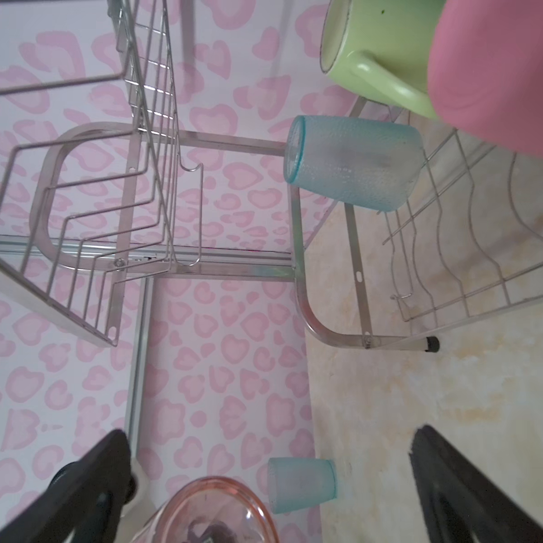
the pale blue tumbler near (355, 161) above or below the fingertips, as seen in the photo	above
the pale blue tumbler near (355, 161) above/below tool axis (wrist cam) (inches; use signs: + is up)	1.9
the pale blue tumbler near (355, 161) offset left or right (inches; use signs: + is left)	-3.2
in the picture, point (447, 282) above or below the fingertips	above
